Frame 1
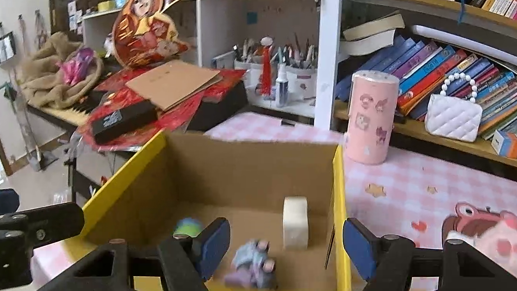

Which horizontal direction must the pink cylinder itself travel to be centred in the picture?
left

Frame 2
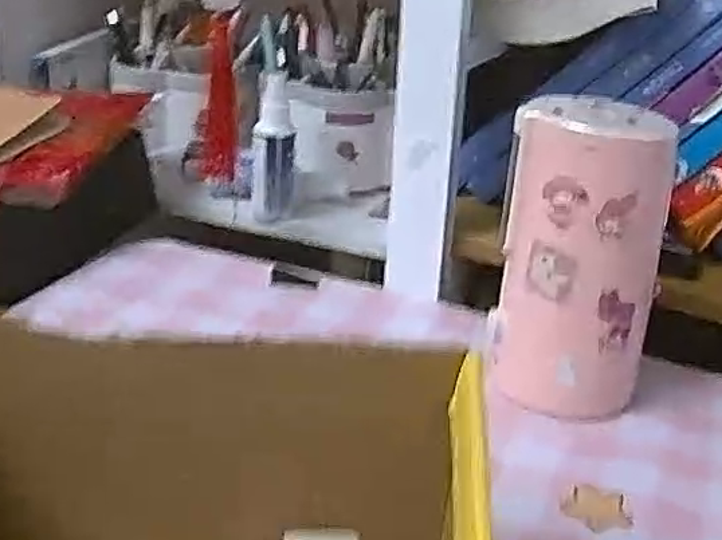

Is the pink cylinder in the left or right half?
right

